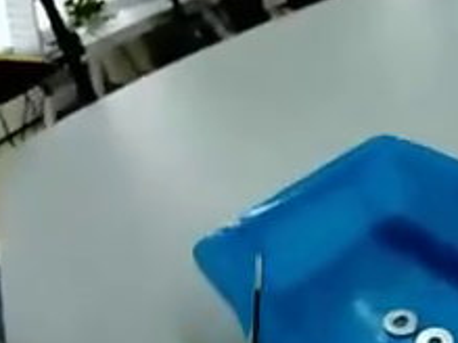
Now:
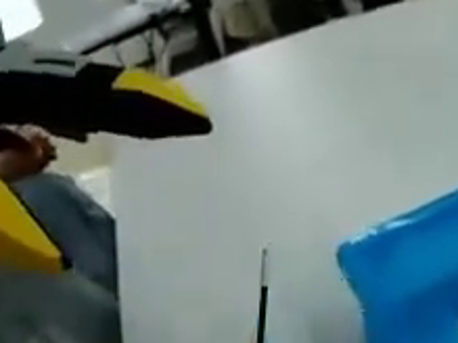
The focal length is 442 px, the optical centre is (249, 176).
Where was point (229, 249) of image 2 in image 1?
[107, 277]
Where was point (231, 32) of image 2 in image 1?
[112, 79]
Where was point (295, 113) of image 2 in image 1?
[167, 139]
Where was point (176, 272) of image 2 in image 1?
[60, 307]
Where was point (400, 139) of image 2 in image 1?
[269, 144]
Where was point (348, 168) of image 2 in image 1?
[218, 180]
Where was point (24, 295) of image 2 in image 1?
out of view
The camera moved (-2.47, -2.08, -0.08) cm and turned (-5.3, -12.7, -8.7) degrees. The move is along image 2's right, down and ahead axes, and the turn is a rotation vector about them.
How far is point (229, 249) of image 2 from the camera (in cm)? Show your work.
Match in image 1: (107, 277)
Lens distortion: too large to triangulate
Depth by eye ≈ 31.2 cm
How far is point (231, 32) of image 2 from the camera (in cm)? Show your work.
Match in image 1: (112, 79)
Lens distortion: too large to triangulate
Depth by eye ≈ 291.1 cm
